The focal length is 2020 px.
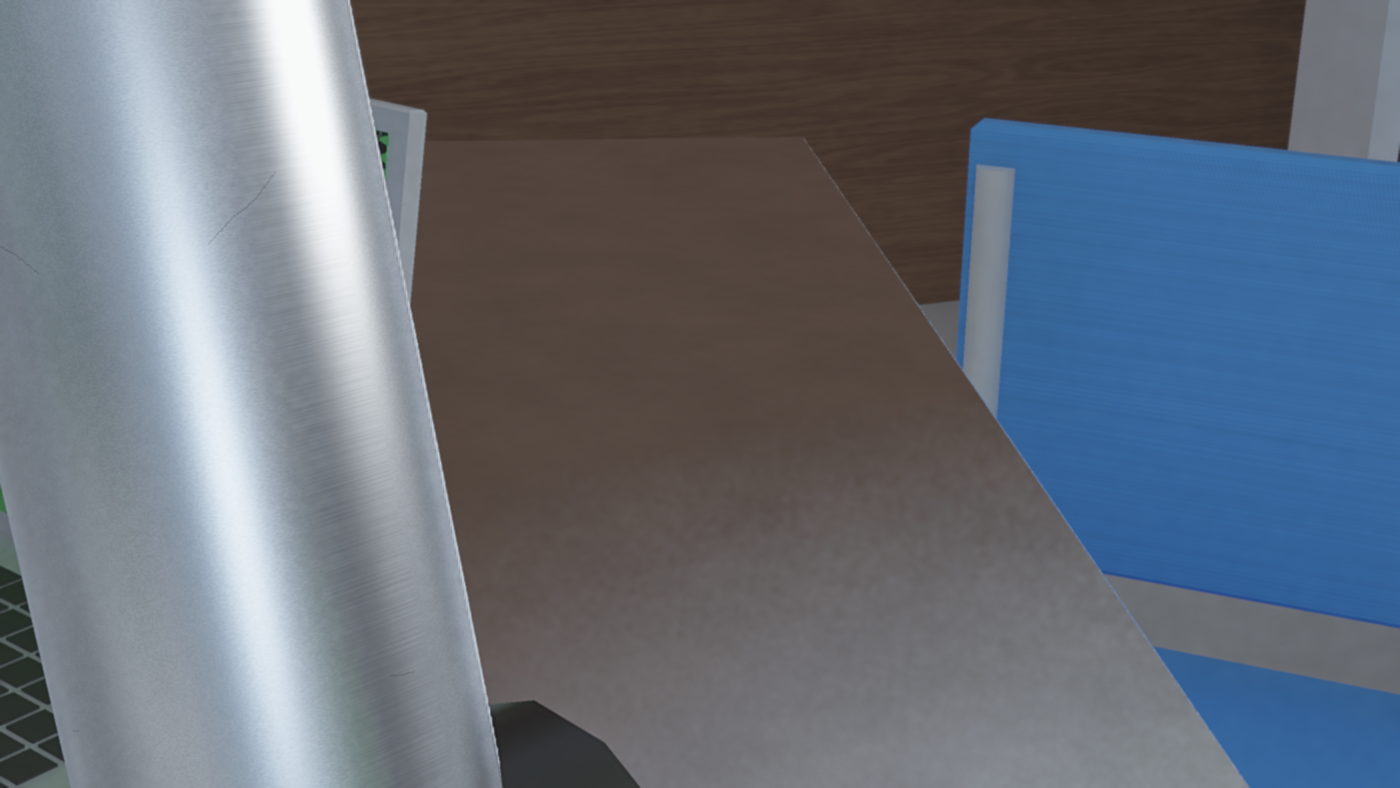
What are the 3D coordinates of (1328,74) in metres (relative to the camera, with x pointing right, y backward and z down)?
(0.879, -2.824, -0.447)

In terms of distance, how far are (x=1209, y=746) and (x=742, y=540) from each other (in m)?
0.238

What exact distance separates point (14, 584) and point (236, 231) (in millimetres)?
539

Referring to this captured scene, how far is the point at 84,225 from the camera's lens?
315 millimetres

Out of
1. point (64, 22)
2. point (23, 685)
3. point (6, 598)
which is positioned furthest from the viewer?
point (6, 598)

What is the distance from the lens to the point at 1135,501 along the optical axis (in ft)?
4.863

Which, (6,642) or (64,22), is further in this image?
(6,642)

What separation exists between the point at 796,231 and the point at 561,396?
0.342m

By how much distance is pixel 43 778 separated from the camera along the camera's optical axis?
2.219 ft

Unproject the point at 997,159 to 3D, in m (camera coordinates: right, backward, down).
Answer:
(0.212, -1.439, -0.167)

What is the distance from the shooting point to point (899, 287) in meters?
1.235

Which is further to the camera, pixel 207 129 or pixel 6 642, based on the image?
pixel 6 642

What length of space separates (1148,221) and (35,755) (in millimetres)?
934

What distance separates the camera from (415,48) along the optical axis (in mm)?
3230

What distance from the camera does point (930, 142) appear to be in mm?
3652

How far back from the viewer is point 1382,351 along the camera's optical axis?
137.7 cm

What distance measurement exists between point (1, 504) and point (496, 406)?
266 millimetres

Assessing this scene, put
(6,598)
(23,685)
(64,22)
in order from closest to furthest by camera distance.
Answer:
1. (64,22)
2. (23,685)
3. (6,598)

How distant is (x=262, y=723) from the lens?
0.327 m

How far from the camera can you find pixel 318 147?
329 mm

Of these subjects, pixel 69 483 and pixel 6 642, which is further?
pixel 6 642

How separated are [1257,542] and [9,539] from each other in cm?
92.1

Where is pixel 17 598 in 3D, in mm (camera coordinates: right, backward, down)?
(-269, -797, 81)
